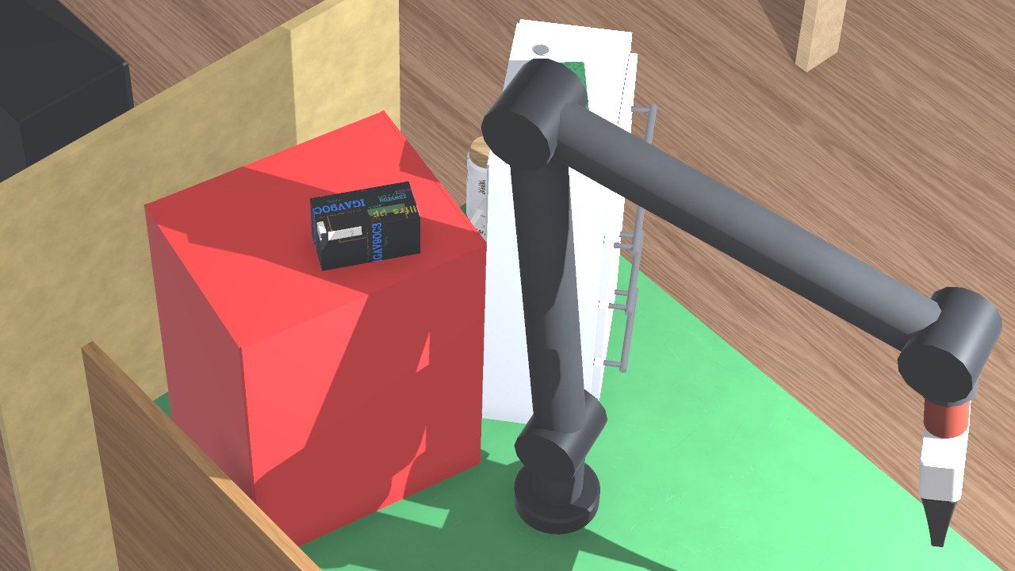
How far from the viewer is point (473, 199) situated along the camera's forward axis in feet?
12.45

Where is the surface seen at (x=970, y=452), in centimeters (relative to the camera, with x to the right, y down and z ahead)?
(91.1, 32.9, 475.5)

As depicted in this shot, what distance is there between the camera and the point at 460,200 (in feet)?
16.94

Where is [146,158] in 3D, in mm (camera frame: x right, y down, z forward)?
(-562, -198, 3755)

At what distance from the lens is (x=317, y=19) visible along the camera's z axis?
3.85 metres

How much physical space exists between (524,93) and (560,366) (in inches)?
18.51

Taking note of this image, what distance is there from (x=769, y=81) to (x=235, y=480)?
2409mm

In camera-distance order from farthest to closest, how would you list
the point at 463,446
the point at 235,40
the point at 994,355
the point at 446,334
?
1. the point at 235,40
2. the point at 994,355
3. the point at 463,446
4. the point at 446,334

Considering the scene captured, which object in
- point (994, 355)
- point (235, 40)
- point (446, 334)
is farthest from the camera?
point (235, 40)

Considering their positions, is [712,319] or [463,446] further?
[712,319]

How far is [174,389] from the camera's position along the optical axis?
11.372ft

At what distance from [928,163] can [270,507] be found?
2.38m

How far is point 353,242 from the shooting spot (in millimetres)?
3106

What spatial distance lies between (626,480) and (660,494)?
2.13 inches

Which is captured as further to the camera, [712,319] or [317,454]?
[712,319]

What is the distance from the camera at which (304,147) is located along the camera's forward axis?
3.28 metres

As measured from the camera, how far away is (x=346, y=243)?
10.188ft

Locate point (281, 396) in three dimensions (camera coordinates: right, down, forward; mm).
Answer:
(-295, 145, 3160)

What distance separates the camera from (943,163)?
17.291 feet

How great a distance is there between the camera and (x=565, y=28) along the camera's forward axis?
11.030ft

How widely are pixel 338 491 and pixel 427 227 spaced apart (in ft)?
1.43

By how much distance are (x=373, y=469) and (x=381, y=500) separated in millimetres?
82
